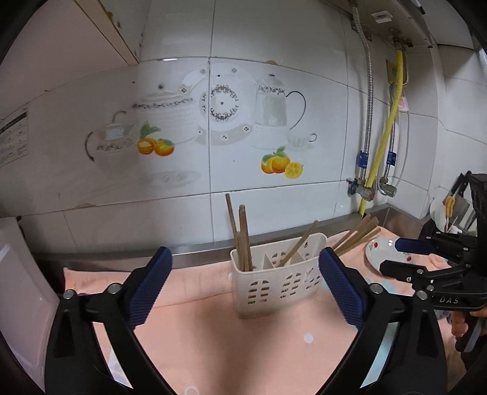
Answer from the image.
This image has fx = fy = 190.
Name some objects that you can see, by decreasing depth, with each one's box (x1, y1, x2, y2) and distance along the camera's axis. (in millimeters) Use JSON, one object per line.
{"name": "white plate", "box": [366, 238, 415, 273], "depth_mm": 475}
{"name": "braided metal hose", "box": [351, 1, 373, 183], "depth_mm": 365}
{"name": "white plastic utensil holder", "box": [230, 233, 327, 317], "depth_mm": 295}
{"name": "wooden chopstick", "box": [335, 217, 379, 253], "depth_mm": 267}
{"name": "wooden chopstick", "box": [239, 205, 253, 271], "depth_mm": 244}

